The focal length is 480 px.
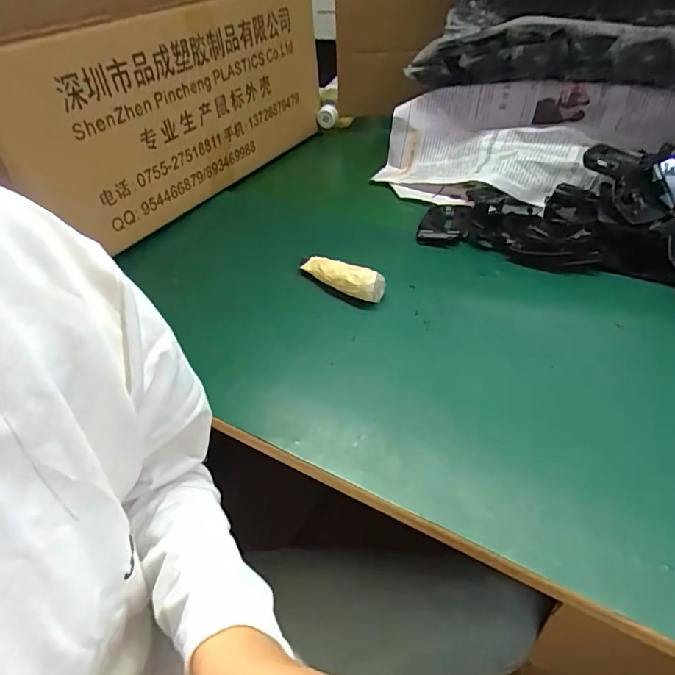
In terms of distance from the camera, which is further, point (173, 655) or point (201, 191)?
point (201, 191)

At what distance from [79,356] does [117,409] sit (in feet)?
0.123

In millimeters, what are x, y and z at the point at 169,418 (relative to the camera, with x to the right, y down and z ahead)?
(-98, 48, 280)

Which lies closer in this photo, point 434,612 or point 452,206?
point 434,612

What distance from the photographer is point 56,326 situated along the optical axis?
20.6 centimetres

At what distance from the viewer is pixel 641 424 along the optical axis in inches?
16.05

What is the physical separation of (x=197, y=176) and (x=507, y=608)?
1.928 feet

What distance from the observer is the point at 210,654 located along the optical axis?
20.9 centimetres

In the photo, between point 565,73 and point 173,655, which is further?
point 565,73

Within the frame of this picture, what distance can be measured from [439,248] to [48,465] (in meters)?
0.387

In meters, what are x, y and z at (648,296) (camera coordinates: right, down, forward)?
(0.261, -0.034, 0.401)

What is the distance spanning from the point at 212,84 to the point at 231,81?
43mm

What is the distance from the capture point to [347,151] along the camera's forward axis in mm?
797

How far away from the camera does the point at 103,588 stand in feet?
0.775

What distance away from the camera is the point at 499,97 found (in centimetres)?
56.9

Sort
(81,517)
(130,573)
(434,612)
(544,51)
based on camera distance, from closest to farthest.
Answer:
(81,517)
(130,573)
(434,612)
(544,51)

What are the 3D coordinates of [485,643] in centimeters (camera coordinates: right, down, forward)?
(14.0, 28.8, 45.1)

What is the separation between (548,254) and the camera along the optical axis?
1.452 ft

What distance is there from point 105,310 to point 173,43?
1.444ft

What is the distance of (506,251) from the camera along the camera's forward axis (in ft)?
1.522

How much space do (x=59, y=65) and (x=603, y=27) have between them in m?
0.538

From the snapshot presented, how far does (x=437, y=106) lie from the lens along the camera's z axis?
22.81 inches

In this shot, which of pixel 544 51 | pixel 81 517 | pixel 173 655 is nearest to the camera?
pixel 81 517
